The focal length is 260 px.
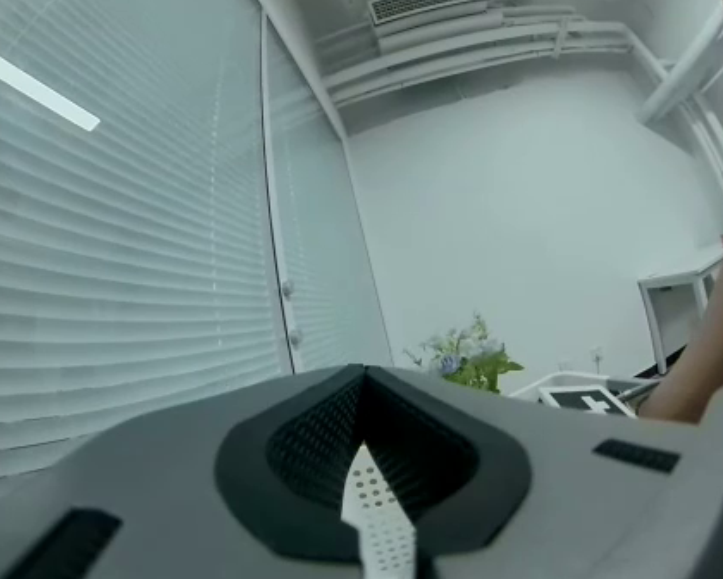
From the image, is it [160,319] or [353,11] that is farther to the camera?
[353,11]

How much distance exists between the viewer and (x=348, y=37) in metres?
1.42

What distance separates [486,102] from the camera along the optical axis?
167.0 centimetres

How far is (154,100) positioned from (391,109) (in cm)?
212.6

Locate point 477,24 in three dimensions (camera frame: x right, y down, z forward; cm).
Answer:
(83.4, -181.6, 114.9)

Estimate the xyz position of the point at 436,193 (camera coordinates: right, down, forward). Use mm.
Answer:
(535, -668, 1706)

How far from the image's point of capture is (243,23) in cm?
51.7

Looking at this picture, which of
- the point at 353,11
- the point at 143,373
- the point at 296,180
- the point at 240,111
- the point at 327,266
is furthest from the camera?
the point at 353,11

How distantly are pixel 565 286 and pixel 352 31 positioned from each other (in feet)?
7.96

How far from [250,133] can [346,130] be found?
1.73 metres

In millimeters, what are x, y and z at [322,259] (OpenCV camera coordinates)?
(-129, -99, 852)

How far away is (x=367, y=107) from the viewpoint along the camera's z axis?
1.93 m

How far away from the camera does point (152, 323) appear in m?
0.26

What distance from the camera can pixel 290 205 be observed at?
0.69 meters

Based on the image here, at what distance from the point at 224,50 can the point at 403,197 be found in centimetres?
147.9

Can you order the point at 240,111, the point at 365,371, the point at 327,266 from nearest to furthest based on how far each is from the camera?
the point at 365,371 → the point at 240,111 → the point at 327,266

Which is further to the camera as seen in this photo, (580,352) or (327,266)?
(580,352)

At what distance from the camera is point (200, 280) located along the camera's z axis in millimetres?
348

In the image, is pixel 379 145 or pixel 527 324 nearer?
pixel 527 324

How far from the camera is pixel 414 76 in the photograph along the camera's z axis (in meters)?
1.50

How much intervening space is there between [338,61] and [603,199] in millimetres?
2355

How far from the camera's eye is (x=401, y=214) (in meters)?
1.75

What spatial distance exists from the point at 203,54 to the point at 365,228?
146.9 cm
